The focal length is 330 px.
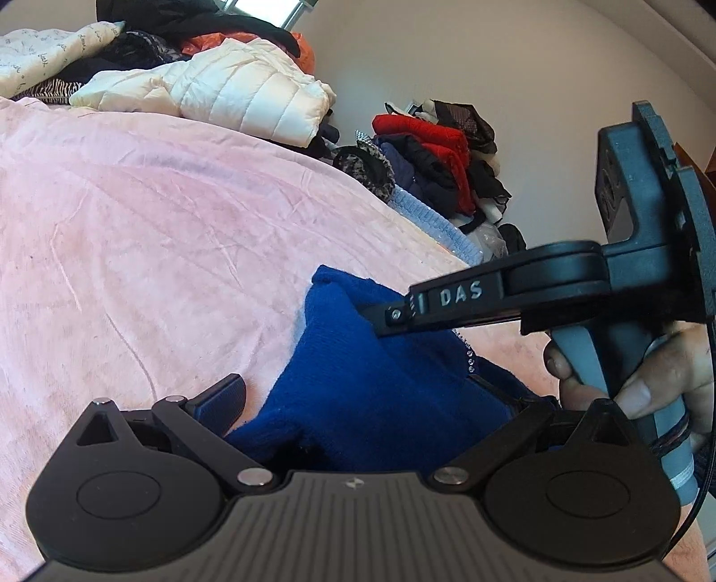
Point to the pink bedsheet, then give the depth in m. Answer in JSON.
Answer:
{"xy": [134, 233], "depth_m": 0.170}

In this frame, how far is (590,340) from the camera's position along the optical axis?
121 millimetres

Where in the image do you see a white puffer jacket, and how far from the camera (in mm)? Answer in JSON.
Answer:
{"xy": [214, 93], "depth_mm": 455}

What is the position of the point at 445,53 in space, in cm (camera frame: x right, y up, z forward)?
(64.6, 170.3, 184.4)

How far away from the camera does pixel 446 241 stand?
31.12 inches

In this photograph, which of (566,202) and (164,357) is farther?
(566,202)

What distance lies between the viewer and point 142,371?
0.382 ft

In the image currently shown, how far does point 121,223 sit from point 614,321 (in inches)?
10.61

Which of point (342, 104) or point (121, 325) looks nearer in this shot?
point (121, 325)

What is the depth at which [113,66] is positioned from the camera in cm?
43.1

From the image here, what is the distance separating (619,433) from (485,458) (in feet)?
0.141

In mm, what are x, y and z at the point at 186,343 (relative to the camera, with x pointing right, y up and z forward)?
(-78, -23, 141)

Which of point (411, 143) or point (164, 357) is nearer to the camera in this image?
point (164, 357)

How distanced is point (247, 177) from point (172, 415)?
0.958 feet

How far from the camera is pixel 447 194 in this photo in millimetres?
1494

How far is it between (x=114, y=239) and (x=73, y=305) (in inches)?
2.28

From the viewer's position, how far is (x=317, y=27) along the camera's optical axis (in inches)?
74.74

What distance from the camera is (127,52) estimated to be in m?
0.444

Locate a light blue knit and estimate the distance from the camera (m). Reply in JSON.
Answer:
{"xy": [438, 224], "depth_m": 0.825}

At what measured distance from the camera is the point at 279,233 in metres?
0.278

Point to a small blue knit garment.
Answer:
[371, 380]
